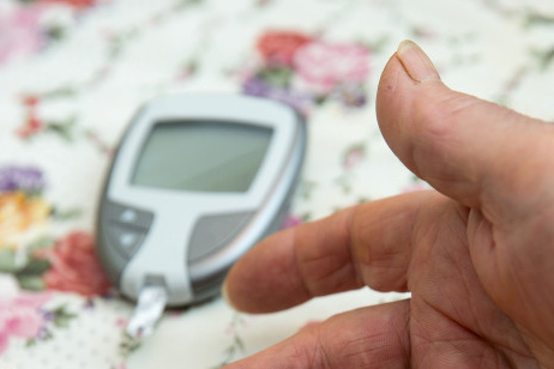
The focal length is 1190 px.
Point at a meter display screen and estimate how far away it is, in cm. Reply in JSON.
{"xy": [202, 156], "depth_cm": 36.8}
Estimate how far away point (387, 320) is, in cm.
31.1
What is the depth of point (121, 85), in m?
0.412
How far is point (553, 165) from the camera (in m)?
0.265
